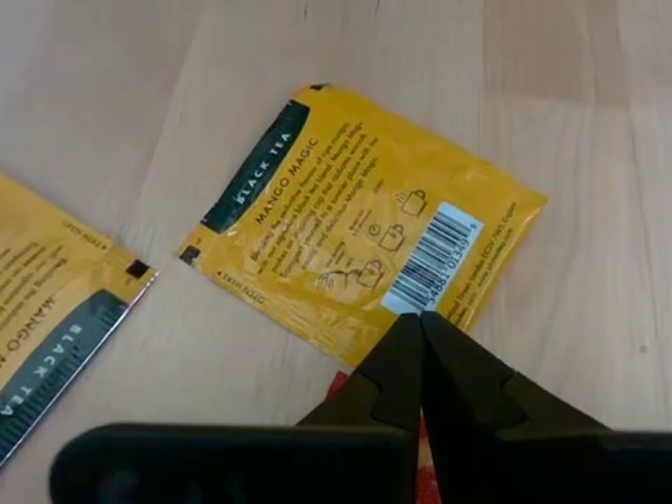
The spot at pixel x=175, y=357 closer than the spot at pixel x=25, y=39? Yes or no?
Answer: Yes
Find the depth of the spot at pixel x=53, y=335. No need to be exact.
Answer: Approx. 97 mm
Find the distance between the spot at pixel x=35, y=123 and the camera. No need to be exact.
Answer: Approx. 115 mm
